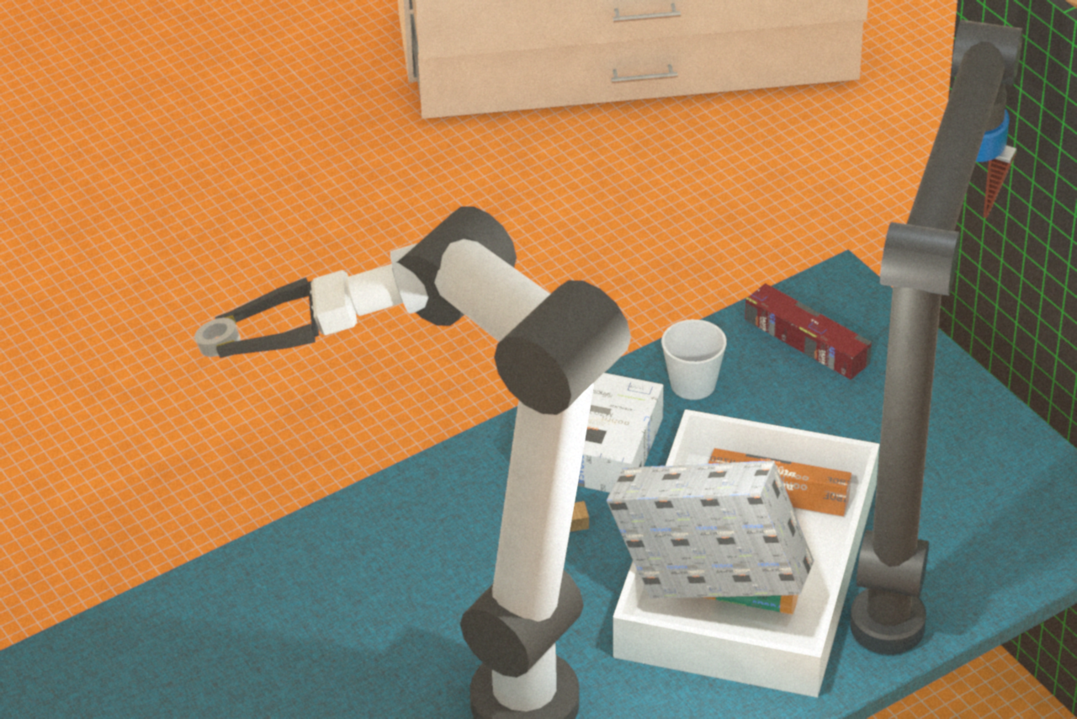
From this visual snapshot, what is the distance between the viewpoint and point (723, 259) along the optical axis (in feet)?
18.115

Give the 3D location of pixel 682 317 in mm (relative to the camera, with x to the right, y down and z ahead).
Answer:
(255, -74, 5410)

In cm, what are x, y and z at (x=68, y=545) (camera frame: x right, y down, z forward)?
(-77.3, 30.6, 503.3)

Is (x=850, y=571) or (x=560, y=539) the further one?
(x=850, y=571)

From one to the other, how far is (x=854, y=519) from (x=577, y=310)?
757 millimetres

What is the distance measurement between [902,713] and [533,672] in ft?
3.977

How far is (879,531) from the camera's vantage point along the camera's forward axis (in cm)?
371.6

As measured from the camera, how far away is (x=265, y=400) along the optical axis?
17.313 ft

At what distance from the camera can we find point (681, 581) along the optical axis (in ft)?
12.478

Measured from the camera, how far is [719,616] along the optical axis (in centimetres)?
387.4

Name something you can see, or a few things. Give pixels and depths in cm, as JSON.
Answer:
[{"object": "box", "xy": [711, 529], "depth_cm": 372.6}, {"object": "cup", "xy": [693, 357], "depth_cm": 419.8}]

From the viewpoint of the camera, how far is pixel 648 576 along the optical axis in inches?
150.35

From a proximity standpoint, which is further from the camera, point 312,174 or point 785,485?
point 312,174

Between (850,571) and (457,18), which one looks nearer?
(850,571)

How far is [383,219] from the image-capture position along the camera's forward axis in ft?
18.445

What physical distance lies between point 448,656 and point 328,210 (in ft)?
6.351

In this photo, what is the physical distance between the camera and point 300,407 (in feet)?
17.267

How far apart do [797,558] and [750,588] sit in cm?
7.2
